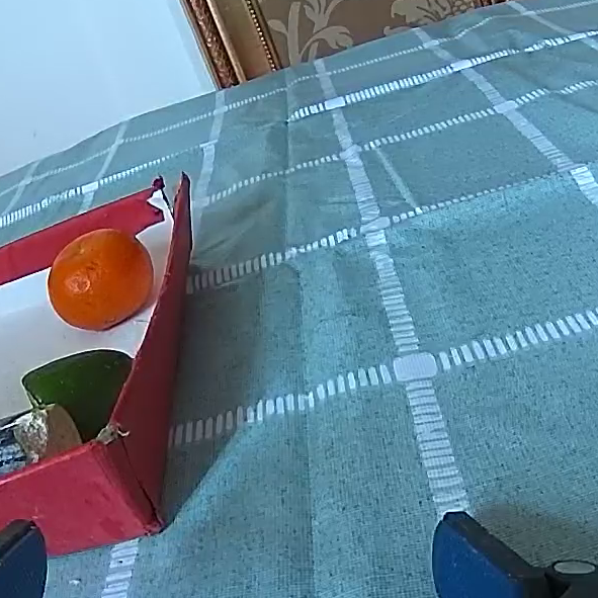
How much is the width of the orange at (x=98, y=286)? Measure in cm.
approximately 4.7 cm
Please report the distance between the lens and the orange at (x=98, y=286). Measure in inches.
approximately 12.0 in
